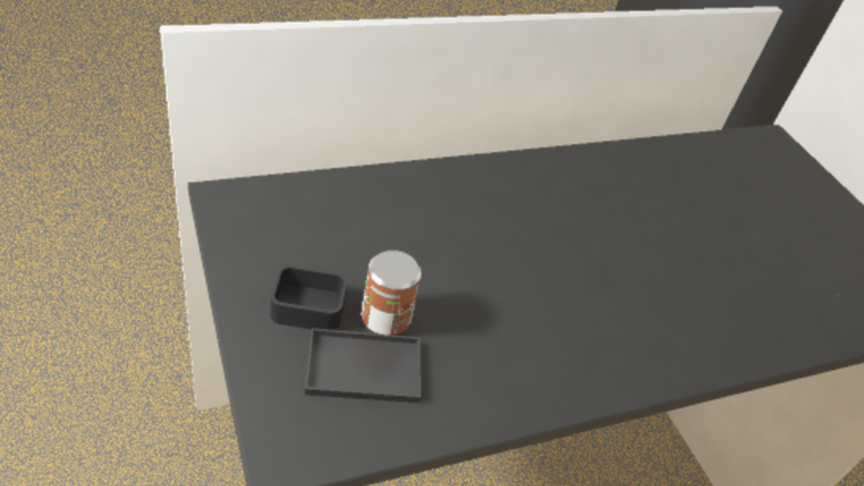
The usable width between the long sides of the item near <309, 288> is 6.9 cm.
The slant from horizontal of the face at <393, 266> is 0°.
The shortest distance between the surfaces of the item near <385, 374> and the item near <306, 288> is 0.7 cm.
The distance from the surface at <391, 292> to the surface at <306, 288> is 17.0 cm.
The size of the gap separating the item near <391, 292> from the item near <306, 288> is 2.8 cm.
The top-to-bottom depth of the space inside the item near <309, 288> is 3.7 cm.
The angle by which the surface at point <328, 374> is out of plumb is 90°.
